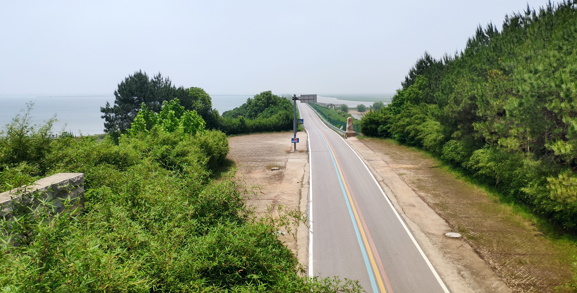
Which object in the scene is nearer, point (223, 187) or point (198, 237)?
point (198, 237)

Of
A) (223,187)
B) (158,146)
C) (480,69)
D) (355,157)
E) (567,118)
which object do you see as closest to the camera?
(223,187)

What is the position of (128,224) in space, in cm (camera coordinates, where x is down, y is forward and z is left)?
(147, 574, 300)

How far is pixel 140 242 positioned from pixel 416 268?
8649mm

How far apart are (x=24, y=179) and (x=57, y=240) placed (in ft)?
7.88

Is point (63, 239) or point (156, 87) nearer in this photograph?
point (63, 239)

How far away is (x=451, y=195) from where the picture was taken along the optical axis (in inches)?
682

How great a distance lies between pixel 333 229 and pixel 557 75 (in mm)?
10334

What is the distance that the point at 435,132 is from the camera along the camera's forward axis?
2609 centimetres

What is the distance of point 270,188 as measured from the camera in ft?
61.3

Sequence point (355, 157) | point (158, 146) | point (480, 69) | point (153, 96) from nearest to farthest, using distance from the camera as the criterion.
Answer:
point (158, 146), point (480, 69), point (355, 157), point (153, 96)

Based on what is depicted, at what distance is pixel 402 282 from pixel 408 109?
31.5 m

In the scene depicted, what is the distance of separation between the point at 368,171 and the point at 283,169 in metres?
6.37

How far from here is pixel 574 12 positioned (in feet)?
50.4

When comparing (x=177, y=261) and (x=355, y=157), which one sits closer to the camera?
(x=177, y=261)

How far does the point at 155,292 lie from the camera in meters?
4.69

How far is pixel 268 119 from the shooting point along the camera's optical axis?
5547cm

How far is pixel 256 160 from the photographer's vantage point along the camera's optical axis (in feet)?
89.4

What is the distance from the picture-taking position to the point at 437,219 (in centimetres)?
1412

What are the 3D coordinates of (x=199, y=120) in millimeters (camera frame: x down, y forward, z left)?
(-3000, 35094, 10194)

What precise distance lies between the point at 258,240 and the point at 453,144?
20955 mm

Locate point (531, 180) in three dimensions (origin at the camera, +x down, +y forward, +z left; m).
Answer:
(1.51, 13.61, -10.76)

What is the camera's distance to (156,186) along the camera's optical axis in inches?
299
